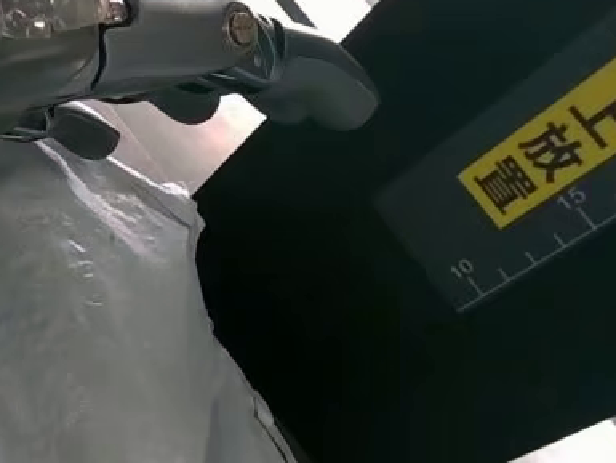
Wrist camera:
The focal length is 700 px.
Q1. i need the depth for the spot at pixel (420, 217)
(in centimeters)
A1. 25.6

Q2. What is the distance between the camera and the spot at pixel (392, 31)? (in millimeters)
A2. 239

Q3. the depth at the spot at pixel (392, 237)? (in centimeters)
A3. 26.2

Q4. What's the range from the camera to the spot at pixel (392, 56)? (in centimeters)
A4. 24.1

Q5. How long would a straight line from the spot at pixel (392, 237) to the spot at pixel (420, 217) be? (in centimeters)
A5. 1.3

